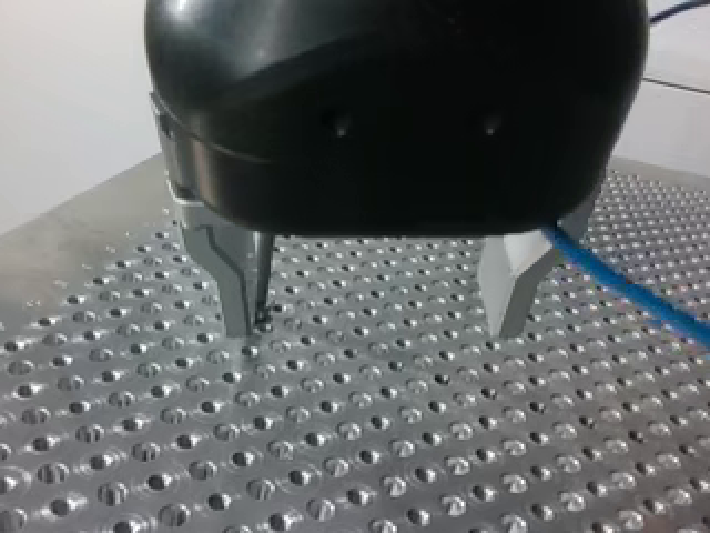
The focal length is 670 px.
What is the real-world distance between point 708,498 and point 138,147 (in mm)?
1254

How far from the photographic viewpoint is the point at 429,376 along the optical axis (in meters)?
0.287

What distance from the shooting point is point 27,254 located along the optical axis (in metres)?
0.313

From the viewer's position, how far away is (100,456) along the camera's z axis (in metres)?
0.211

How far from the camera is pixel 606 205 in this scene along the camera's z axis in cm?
55.5

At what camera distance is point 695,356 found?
349mm

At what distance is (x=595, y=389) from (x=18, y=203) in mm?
1434

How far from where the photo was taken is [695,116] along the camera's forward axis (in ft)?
3.551

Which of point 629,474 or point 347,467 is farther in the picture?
point 629,474

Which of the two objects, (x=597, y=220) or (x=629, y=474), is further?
(x=597, y=220)

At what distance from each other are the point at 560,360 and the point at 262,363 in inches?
5.59

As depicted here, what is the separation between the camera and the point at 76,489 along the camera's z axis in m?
0.197

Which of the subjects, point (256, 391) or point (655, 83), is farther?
point (655, 83)

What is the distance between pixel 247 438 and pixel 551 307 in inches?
7.95

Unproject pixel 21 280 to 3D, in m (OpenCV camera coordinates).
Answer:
(-0.147, 0.006, 0.291)

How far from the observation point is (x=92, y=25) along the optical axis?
124.0cm

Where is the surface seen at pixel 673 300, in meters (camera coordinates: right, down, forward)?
(0.187, 0.021, 0.408)
